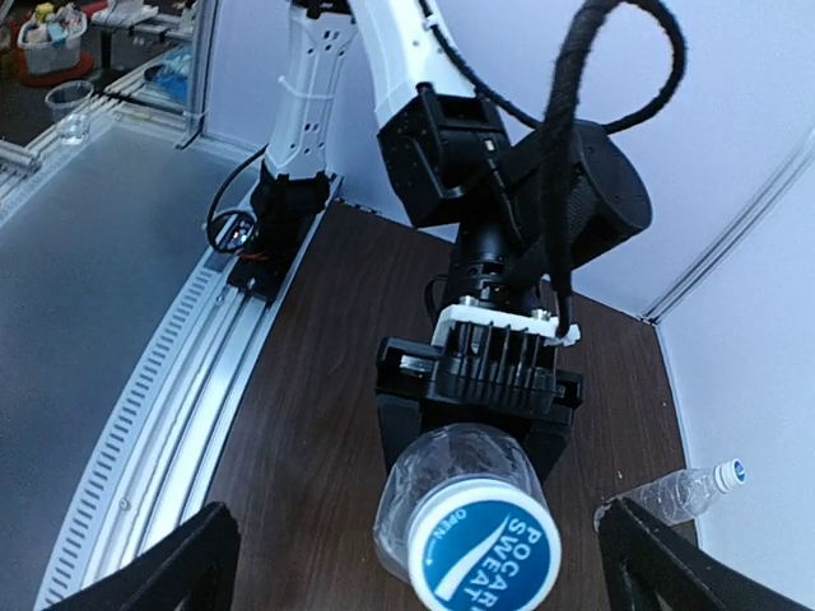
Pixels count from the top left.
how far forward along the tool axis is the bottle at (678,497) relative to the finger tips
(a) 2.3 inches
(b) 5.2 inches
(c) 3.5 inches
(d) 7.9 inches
d

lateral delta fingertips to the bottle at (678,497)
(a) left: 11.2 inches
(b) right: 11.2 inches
b

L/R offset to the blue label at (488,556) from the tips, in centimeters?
right: 1.2 centimeters

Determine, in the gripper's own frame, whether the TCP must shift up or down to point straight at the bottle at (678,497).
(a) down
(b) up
a

